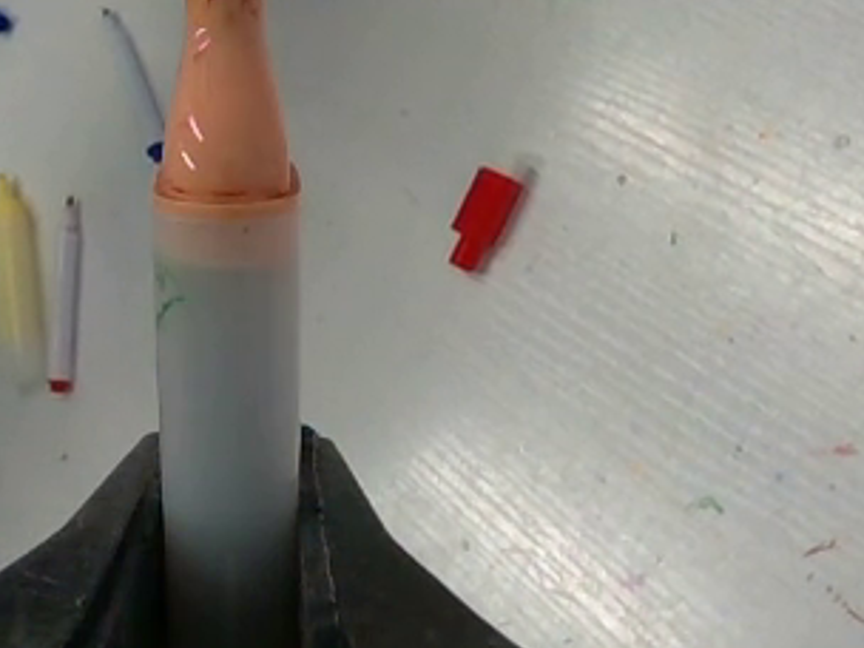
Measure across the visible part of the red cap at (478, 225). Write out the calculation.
True span ≈ 3.2 cm
Edge pixels: (460, 264), (504, 175)
Span in the image = √((504 − 460)² + (264 − 175)²) = 99 px
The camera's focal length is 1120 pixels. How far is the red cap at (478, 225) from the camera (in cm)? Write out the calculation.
Depth = focal length × true span ÷ span in the image = 1120 × 3.2 ÷ 99 = 36.2 cm
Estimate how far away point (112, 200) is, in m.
0.49
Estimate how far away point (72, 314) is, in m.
0.49
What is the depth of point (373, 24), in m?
0.42
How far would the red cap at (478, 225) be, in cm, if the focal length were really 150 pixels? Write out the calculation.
Depth = focal length × true span ÷ span in the image = 150 × 3.2 ÷ 99 = 4.8 cm
